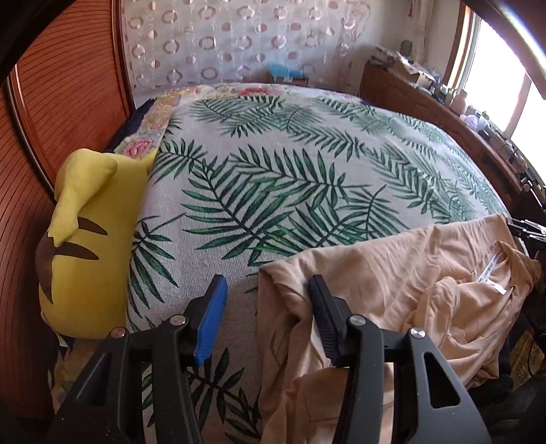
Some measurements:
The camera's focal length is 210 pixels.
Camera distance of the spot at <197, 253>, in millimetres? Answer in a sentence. The range from the camera to the spot at <197, 253> is 143 mm.
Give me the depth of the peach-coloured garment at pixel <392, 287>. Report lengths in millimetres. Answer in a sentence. Looking through the camera, the peach-coloured garment at pixel <392, 287> is about 127 mm away.
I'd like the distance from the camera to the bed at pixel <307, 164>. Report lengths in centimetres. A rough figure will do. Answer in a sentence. The bed at pixel <307, 164> lies at roughly 21 cm from the camera.
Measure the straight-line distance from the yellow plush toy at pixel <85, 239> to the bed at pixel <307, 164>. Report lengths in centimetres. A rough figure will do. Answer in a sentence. The real-world distance between the yellow plush toy at pixel <85, 239> and the bed at pixel <307, 164> is approximately 33 cm.
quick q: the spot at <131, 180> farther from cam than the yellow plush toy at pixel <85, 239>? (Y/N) Y
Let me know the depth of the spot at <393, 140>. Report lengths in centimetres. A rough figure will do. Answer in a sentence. The spot at <393, 140> has a depth from the camera of 27 cm.
